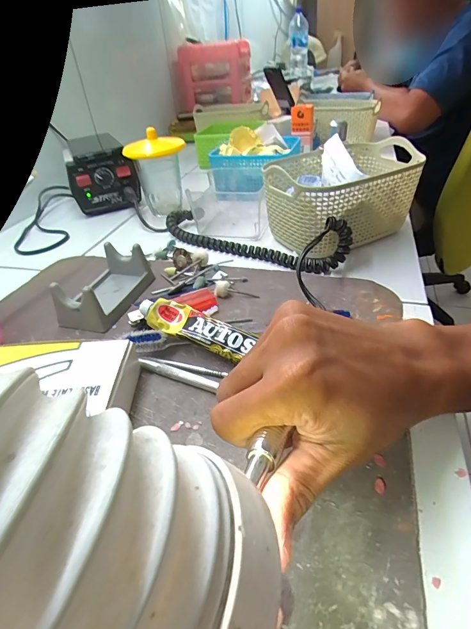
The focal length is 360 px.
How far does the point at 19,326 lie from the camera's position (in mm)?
336

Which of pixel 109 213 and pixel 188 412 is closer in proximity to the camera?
pixel 188 412

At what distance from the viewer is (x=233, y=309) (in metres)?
0.329

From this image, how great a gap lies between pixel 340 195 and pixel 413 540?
0.923ft

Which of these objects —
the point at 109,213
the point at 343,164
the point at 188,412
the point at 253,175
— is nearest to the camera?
the point at 188,412

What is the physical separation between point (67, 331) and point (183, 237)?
194 mm

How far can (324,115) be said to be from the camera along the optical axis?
27.91 inches

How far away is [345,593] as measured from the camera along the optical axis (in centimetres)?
15.5

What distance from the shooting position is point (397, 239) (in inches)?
16.57

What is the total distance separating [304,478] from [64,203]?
619 mm

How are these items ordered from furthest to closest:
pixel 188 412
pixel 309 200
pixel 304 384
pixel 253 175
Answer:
pixel 253 175, pixel 309 200, pixel 188 412, pixel 304 384

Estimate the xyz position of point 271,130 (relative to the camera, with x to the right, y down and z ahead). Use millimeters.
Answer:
(60, -307, 595)

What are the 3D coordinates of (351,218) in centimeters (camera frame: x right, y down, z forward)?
(12.0, -9.9, 36.6)

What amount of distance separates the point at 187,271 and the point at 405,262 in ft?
0.775

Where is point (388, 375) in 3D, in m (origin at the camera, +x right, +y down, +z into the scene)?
(0.072, 0.029, 0.169)

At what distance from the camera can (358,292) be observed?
0.333 m

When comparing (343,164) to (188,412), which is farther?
(343,164)

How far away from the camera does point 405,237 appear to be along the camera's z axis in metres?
0.422

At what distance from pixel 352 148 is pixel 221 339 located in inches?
13.31

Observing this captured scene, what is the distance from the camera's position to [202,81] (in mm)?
989

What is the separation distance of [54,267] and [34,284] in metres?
0.037

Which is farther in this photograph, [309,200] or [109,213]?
[109,213]

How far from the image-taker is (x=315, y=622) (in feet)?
0.486
